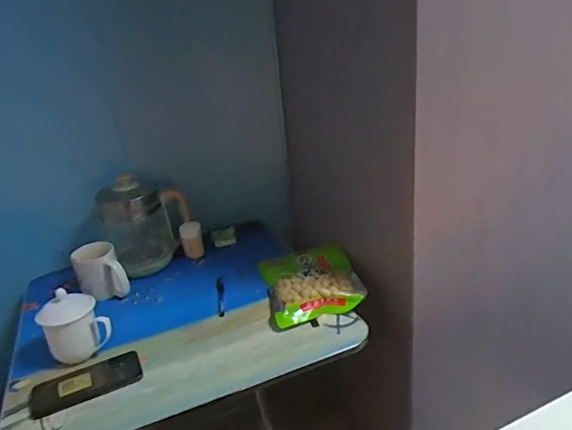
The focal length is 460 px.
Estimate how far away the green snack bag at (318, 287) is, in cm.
92.6
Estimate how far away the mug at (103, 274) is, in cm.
93.2
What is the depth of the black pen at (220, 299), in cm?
91.3
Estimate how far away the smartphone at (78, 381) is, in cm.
72.9
